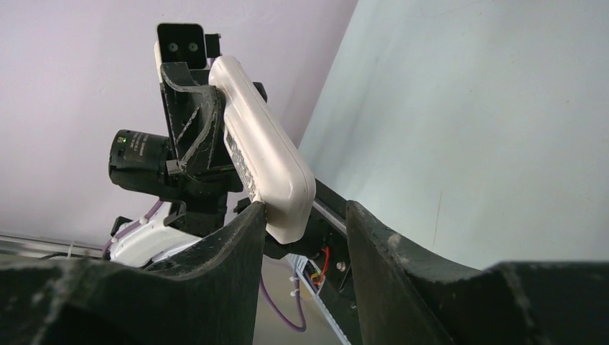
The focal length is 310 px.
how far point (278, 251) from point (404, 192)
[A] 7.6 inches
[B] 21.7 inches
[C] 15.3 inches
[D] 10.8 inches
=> A
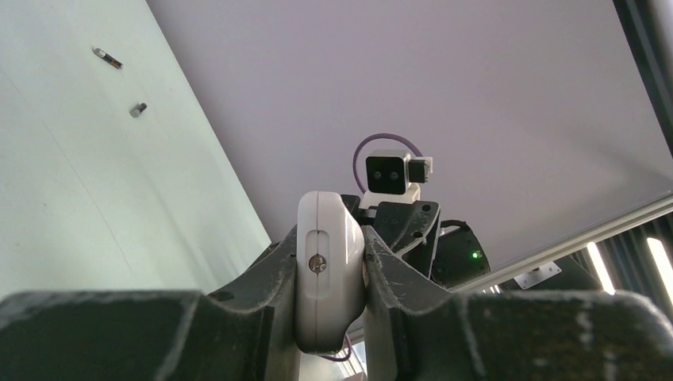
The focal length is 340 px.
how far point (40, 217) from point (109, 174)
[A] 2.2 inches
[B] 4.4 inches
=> B
